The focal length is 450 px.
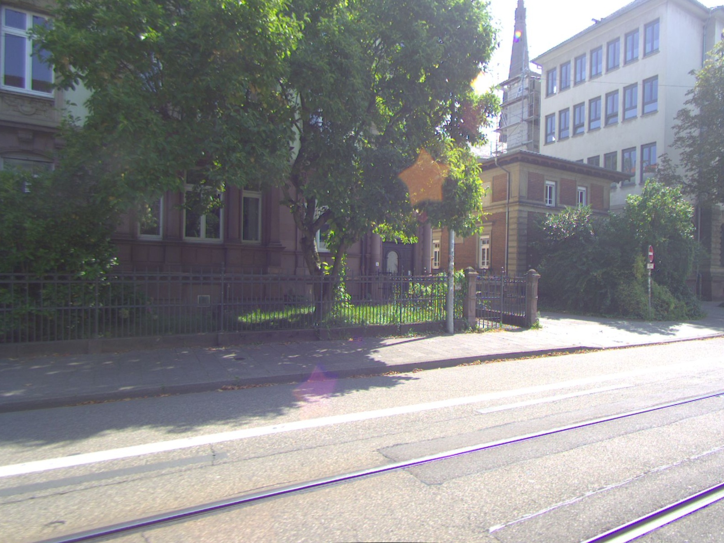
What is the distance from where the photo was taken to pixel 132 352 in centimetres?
835

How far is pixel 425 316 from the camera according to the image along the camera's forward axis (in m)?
12.0

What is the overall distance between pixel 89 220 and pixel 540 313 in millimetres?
14437

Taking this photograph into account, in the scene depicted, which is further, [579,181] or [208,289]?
[579,181]

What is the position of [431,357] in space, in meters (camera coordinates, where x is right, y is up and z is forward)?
(1.35, -1.61, 8.61)

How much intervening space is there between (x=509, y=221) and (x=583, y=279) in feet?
17.1

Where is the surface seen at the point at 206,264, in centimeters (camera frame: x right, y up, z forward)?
(-445, 19, 1313)

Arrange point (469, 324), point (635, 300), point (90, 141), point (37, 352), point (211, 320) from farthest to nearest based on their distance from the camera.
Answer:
1. point (635, 300)
2. point (469, 324)
3. point (211, 320)
4. point (37, 352)
5. point (90, 141)

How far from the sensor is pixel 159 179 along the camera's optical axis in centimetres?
730

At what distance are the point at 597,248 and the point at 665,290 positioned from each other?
301 cm

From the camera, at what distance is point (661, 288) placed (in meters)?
17.2

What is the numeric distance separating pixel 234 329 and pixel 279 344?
97cm

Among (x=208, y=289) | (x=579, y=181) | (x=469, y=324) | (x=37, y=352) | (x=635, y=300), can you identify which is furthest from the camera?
(x=579, y=181)

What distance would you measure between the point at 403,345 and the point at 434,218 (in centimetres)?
275

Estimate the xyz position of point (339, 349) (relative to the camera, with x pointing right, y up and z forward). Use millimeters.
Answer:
(-458, -1531, 9188)

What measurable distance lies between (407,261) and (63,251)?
40.8 feet

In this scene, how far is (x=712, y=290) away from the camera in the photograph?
29.6 metres

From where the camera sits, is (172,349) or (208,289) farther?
(208,289)

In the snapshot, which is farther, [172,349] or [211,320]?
[211,320]

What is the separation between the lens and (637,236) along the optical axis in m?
17.2

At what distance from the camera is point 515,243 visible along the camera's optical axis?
22.2m

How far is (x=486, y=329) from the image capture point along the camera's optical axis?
471 inches

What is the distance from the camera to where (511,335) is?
36.6ft
